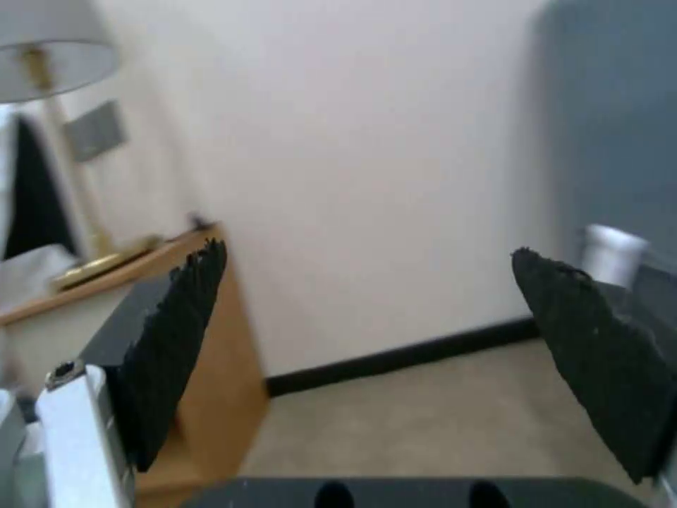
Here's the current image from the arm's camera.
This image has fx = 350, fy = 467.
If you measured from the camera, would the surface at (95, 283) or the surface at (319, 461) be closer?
The surface at (95, 283) is nearer the lens.

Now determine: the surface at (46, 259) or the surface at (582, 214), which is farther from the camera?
That would be the surface at (46, 259).

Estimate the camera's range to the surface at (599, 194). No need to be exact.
Somewhere near 0.62 metres.

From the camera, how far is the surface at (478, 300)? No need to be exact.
It's roughly 0.88 metres from the lens.

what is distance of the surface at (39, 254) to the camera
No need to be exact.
0.99 metres from the camera.

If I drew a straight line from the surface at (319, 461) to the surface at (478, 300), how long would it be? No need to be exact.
Roughly 0.49 metres in a straight line.

